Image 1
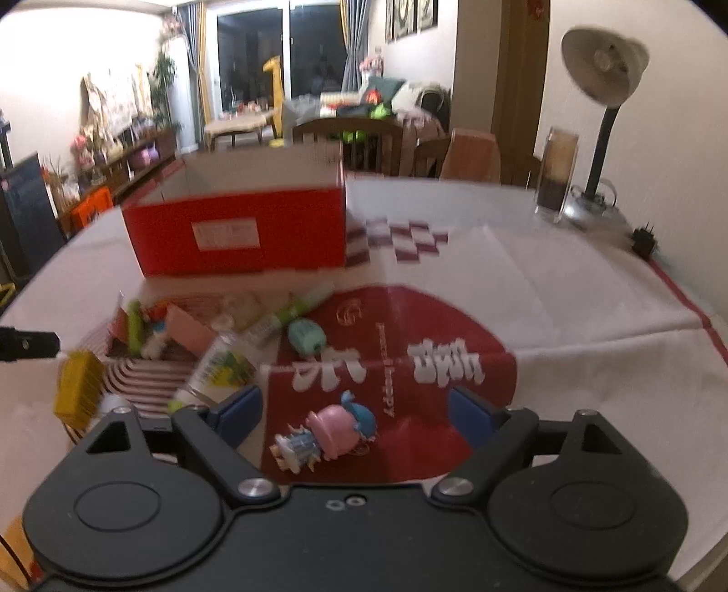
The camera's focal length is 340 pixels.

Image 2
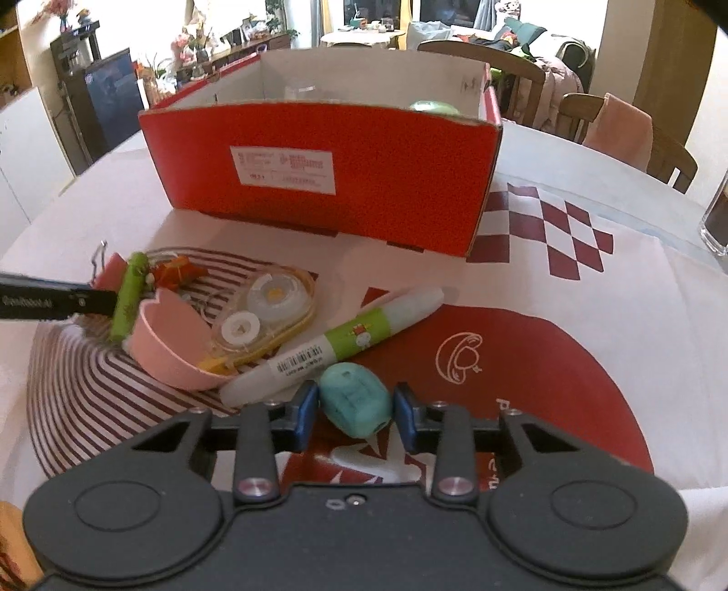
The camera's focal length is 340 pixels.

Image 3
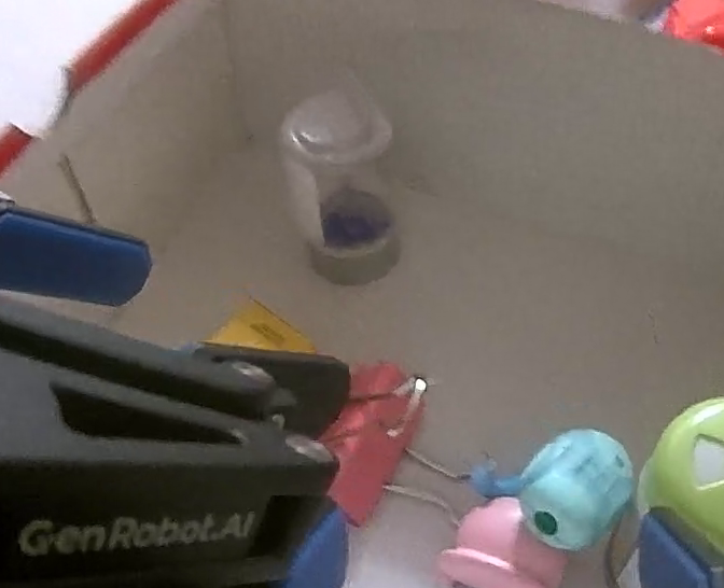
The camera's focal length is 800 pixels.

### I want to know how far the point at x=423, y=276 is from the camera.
0.315 m

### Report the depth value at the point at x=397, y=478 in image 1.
0.216 m

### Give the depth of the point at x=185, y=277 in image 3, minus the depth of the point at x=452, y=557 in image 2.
0.284 m

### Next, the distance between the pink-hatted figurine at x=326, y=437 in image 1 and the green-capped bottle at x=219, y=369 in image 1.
0.089 m

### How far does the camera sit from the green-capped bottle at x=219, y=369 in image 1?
0.225 m

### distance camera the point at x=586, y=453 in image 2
0.059 m

